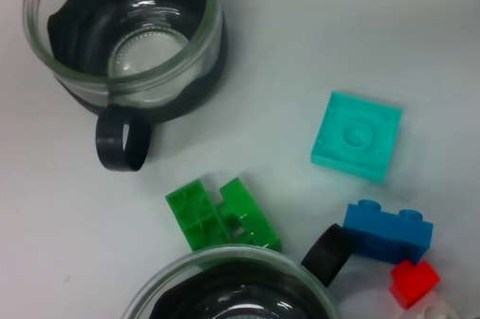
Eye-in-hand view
Quick check: width of the red block at x=415, y=280 (metres)? Number only.
0.018
How far into the scene is the red block at x=415, y=280, counting from the camera (metres)? Number only.
0.225
